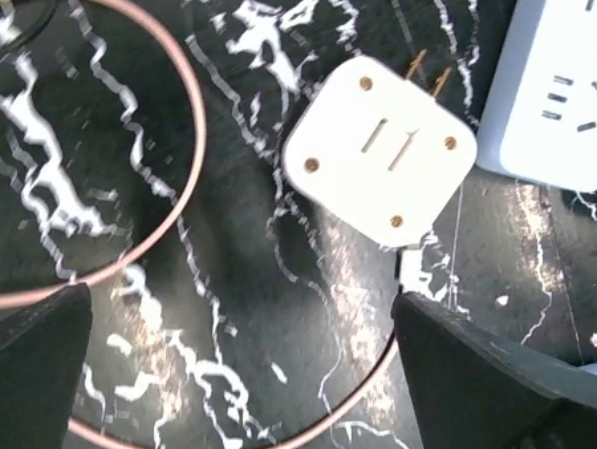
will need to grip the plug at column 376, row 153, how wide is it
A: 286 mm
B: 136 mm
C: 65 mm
C
